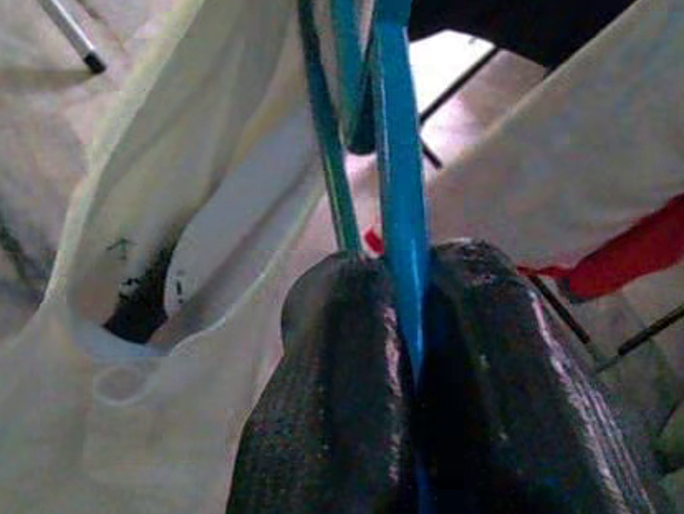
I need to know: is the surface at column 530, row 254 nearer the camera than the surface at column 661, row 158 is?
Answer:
no
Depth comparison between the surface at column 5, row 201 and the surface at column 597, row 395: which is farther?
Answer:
surface at column 5, row 201
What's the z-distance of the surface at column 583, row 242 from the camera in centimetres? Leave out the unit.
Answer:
72.1
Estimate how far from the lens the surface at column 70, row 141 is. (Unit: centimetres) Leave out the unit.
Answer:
89.0
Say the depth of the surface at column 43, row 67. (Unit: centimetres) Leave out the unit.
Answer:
92.2
